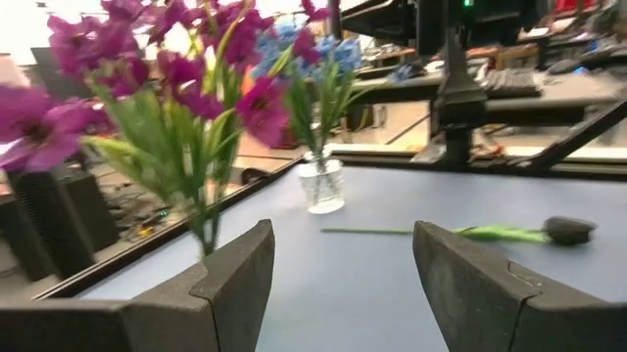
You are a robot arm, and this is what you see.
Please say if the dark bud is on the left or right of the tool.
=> right
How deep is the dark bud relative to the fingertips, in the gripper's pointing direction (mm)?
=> 221
